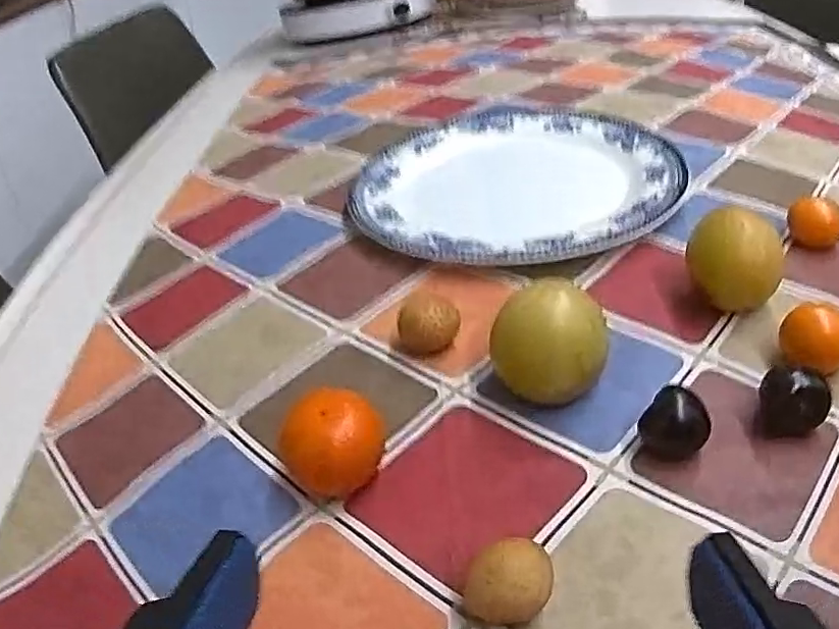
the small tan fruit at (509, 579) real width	27mm
